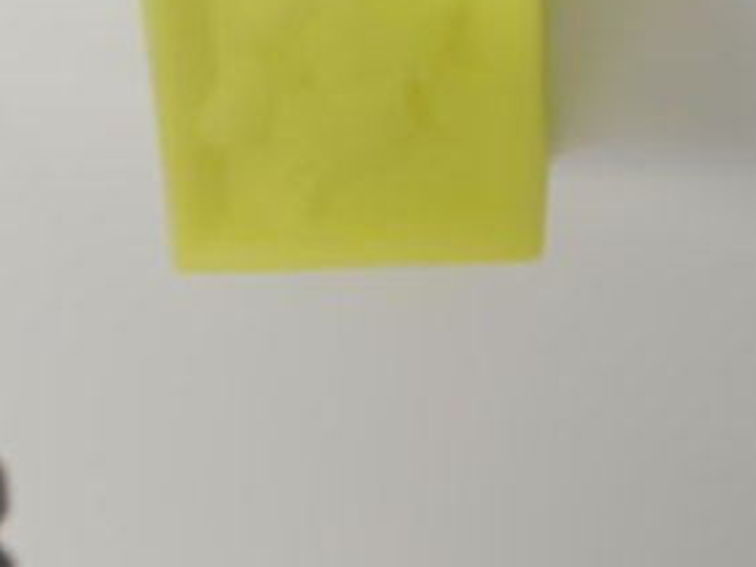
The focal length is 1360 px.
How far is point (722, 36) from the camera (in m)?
0.24
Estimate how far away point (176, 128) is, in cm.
19.3
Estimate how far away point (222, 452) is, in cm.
26.6
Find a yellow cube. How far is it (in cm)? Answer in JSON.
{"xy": [341, 9], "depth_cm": 18.9}
